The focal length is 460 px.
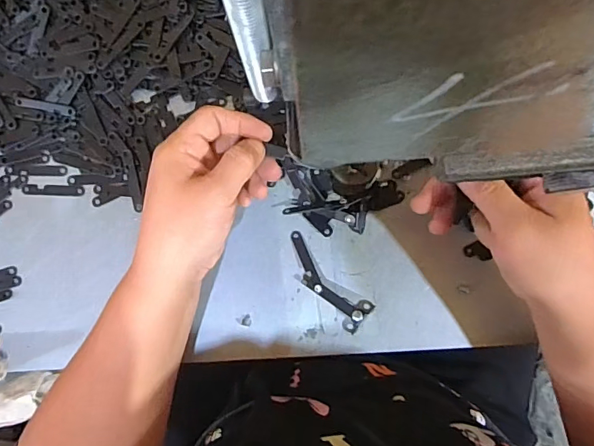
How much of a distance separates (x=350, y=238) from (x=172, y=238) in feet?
0.497

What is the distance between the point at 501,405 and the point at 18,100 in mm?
582

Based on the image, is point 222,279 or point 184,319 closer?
point 184,319

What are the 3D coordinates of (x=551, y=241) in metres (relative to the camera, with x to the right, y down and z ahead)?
(0.140, 0.010, 0.252)

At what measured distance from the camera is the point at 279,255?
14.66 inches

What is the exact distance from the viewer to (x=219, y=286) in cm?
37.3

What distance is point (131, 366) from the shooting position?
290 millimetres

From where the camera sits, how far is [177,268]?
0.282 m

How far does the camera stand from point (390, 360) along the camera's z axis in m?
0.525

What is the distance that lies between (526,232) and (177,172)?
0.679ft

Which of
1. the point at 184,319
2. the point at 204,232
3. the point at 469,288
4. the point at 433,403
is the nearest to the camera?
the point at 204,232

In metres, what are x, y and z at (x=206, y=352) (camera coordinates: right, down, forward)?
(-0.073, 0.104, 0.370)

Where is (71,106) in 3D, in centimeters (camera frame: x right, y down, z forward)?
(-18.5, -9.5, 37.7)

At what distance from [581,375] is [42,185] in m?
0.421

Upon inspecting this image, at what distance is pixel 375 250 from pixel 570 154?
20.9 cm

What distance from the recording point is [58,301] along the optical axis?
0.377m

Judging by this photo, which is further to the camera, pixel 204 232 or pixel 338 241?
pixel 338 241

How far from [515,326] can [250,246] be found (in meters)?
0.216

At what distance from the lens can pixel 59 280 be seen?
37.9cm

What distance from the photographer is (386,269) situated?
1.214ft

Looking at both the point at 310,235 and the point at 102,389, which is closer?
the point at 102,389

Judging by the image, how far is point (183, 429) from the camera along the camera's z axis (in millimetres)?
482

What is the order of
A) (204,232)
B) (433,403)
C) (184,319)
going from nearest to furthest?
(204,232)
(184,319)
(433,403)
